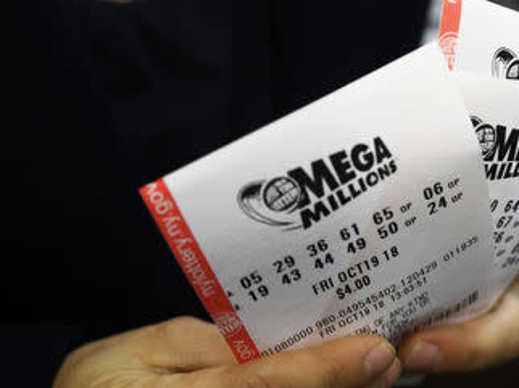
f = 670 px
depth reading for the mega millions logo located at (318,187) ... 17 cm.
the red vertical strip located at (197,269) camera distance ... 16 cm.
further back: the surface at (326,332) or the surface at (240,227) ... The surface at (326,332).
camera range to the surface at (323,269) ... 18 cm.
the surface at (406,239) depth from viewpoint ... 18 cm.
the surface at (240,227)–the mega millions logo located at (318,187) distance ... 2 cm.
